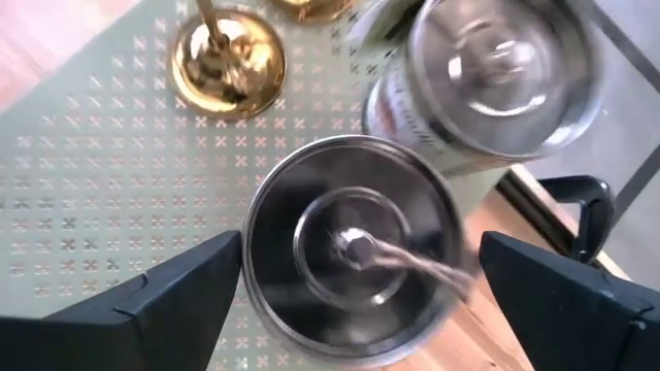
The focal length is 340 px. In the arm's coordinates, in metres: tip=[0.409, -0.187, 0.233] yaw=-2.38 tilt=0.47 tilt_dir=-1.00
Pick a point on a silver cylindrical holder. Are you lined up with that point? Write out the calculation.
Silver cylindrical holder: pixel (351, 253)
Where the gripper would land: (369, 241)
Gap right in the image ≈ -0.007 m
Gap up in the image ≈ -0.003 m
Image right, in the arm's axes = (cos(yaw), sin(yaw)) = (cos(-2.38), sin(-2.38)) = (-0.724, -0.690)
Image up, in the arm's axes = (-sin(yaw), cos(yaw)) = (0.690, -0.724)
Move = gap right · image right + gap up · image up = -0.007 · (-0.724, -0.690) + (-0.003) · (0.690, -0.724) = (0.003, 0.007) m
New position = tip + move = (0.409, -0.187) + (0.003, 0.007) = (0.412, -0.180) m
Distance to move = √(0.003² + 0.007²) = 0.008 m
Lined up (within 0.02 m)? 0.008 < 0.02, so yes
